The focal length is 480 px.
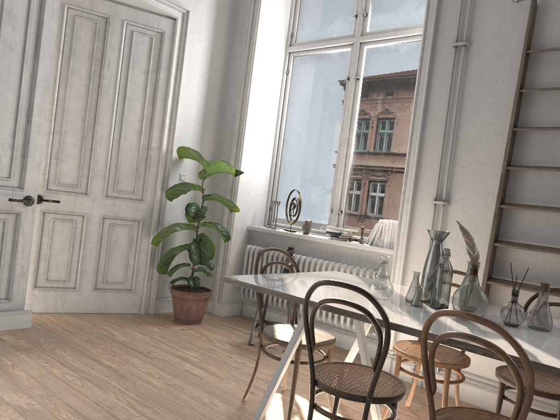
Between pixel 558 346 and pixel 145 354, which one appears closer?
pixel 558 346

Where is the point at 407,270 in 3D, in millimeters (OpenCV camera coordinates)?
(971, 434, 3705)

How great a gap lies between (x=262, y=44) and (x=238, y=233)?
6.41 feet

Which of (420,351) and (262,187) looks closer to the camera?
(420,351)

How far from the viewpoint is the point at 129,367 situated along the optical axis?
3.21 meters

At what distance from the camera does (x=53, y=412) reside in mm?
2479

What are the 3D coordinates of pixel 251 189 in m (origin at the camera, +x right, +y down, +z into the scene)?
(-0.29, -0.26, 5.07)

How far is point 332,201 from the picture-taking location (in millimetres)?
4763

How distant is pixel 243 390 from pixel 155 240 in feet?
6.03

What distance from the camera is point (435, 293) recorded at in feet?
7.91

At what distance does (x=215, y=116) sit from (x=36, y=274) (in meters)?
2.28

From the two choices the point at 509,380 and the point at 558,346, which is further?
the point at 509,380

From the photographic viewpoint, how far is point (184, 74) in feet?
15.4

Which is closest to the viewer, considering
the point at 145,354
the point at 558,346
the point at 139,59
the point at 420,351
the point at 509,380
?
the point at 558,346

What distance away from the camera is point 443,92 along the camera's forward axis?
3618 millimetres

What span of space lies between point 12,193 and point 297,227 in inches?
102

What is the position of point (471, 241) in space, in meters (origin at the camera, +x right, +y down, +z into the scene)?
(0.89, 0.13, 2.25)

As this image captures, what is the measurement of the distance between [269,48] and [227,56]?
446 mm

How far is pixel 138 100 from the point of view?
4.49m

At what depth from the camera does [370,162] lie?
4.54 metres

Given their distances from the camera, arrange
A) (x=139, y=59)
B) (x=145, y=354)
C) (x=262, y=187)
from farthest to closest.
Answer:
(x=262, y=187) → (x=139, y=59) → (x=145, y=354)

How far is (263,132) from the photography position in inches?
201

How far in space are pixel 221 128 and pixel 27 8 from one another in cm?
207
